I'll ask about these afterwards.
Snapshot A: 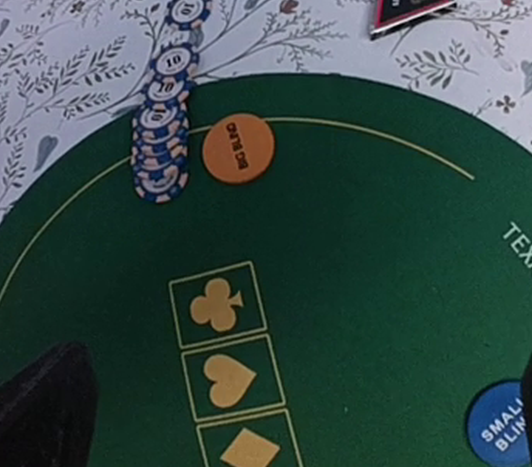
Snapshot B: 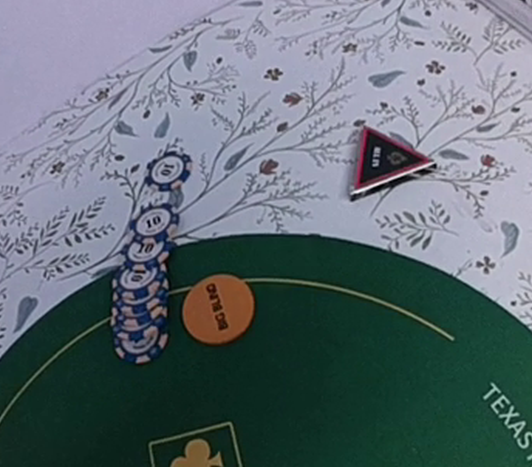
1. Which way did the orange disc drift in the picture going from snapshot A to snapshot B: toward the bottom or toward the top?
toward the bottom
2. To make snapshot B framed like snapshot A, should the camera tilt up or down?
down
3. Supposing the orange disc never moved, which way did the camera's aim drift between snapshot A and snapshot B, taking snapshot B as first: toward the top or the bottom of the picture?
the bottom
